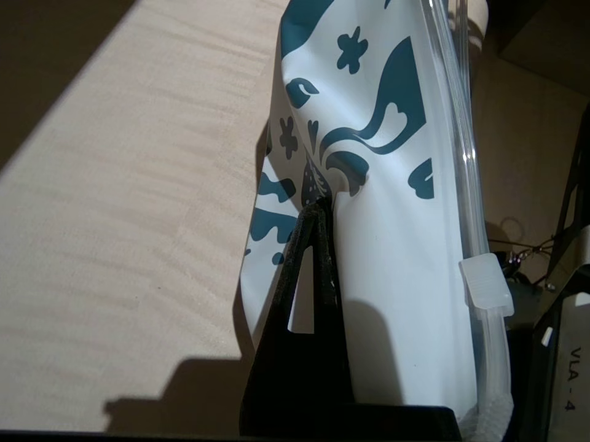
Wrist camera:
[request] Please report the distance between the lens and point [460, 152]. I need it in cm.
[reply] 10 centimeters
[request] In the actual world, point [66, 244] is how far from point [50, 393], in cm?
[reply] 6 centimeters
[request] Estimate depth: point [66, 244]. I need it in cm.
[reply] 17 centimeters
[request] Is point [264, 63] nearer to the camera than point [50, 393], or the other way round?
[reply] Point [50, 393]
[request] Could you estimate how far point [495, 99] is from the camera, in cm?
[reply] 121 centimeters
